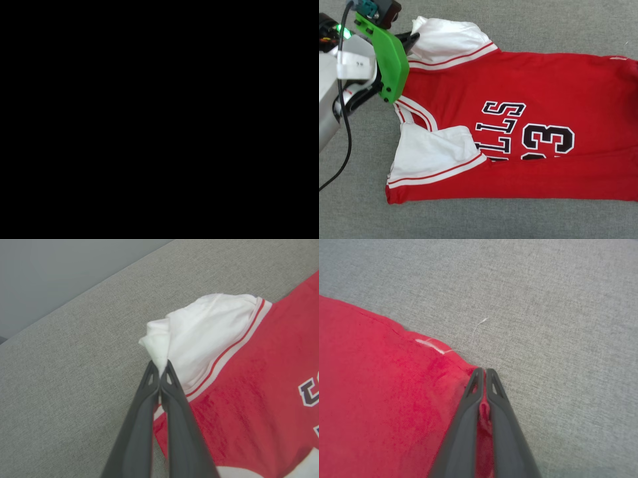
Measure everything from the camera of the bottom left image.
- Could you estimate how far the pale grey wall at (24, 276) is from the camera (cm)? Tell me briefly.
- 34.2 cm, roughly.
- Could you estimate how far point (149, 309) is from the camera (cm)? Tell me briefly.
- Somewhere near 20.8 cm.
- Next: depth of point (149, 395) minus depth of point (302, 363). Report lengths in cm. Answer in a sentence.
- Depth difference is -9.4 cm.
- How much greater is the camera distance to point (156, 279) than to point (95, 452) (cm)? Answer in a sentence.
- Point (156, 279) sits 6.1 cm further back.
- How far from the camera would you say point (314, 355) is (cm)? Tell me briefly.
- Approximately 17.1 cm.
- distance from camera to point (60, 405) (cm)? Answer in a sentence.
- Its depth is about 18.2 cm.
